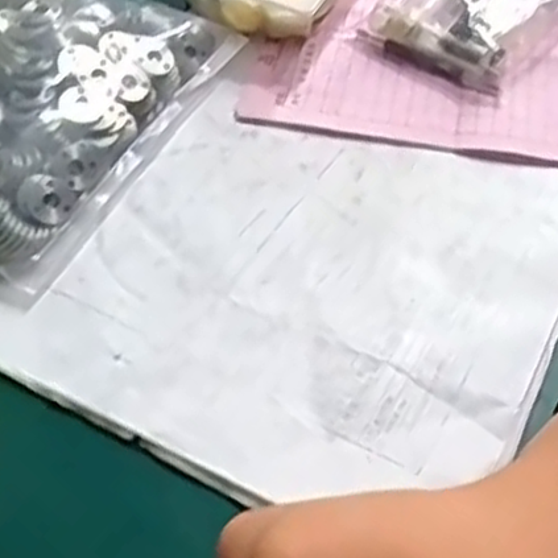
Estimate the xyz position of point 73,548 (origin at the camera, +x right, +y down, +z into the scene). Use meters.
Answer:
(-0.061, 0.080, 0.282)

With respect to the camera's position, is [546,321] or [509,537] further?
[546,321]

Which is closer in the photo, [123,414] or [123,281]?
[123,414]

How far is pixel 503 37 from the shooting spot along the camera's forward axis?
0.384 m

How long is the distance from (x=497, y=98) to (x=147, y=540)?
0.229m

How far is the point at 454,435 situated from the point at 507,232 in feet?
0.292

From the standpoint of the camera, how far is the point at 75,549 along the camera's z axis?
282mm

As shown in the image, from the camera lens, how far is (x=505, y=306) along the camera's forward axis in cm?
32.1

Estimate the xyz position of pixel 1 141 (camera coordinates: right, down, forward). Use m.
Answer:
(-0.104, -0.052, 0.344)

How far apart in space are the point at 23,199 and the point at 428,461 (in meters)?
0.173

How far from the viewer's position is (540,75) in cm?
39.1

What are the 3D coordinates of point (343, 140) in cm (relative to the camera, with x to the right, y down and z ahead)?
(2.7, -5.8, 36.9)

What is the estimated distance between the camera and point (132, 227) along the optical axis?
34.7 cm

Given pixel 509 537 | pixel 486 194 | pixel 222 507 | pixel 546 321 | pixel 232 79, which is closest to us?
pixel 509 537

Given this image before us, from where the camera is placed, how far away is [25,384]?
30.9cm

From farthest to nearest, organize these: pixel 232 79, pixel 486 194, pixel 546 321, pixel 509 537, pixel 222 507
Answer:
pixel 232 79 > pixel 486 194 > pixel 546 321 > pixel 222 507 > pixel 509 537

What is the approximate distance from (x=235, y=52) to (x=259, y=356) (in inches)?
6.11

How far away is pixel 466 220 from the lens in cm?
34.5

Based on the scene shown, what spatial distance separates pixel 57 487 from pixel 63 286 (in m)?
0.074

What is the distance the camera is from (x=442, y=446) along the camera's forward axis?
0.291 meters

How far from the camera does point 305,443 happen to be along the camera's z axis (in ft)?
0.966

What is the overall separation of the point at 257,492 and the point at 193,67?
0.614 ft
